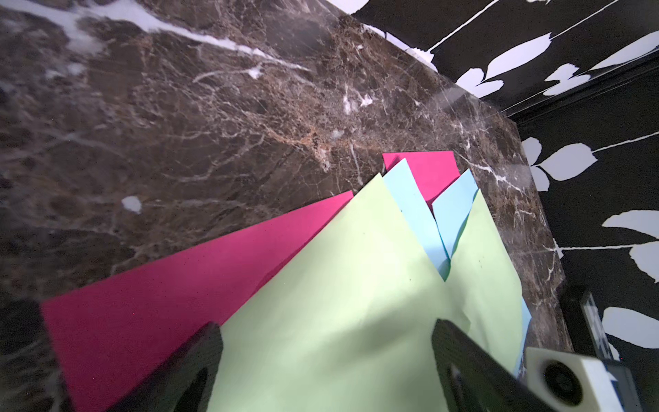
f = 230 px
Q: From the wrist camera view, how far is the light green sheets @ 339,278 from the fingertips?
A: 46 millimeters.
